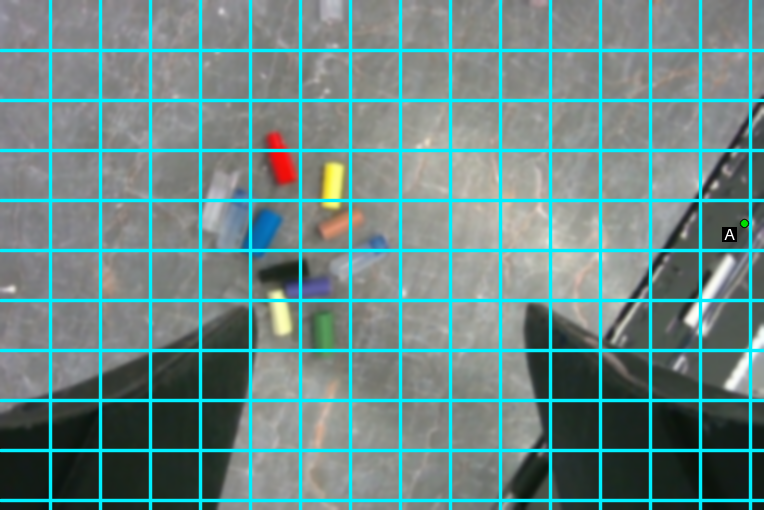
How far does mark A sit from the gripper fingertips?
38.4cm.
